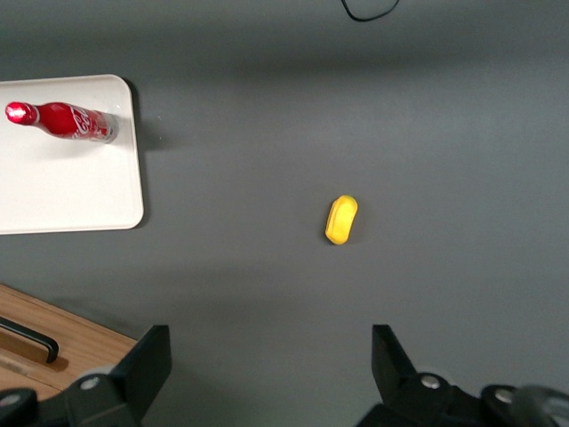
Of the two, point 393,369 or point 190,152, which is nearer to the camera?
point 393,369

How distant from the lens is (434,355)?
2.075 ft

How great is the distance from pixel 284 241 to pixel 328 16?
386 mm

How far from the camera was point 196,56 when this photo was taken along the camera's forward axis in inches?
22.74

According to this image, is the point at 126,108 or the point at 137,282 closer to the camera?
the point at 126,108

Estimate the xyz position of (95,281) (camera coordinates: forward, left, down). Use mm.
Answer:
(638, 363, 127)

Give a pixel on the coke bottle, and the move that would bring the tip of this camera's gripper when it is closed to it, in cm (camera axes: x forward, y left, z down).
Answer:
[63, 119], offset (31.5, 30.2, -18.4)

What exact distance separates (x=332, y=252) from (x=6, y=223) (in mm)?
605

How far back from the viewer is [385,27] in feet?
1.84

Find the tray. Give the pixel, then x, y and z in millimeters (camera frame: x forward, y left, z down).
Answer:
[63, 188], at (617, 409, -47)

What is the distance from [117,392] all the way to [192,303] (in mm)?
560

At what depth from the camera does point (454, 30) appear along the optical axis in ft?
1.83

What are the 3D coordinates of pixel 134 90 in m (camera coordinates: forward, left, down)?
(0.590, 0.267, -0.214)

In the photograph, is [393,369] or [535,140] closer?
[393,369]

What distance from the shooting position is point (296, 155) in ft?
1.95

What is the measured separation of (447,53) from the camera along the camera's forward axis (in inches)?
22.16

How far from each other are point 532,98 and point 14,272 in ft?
3.21

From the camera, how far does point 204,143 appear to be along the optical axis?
0.60m

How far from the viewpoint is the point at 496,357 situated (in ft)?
2.06
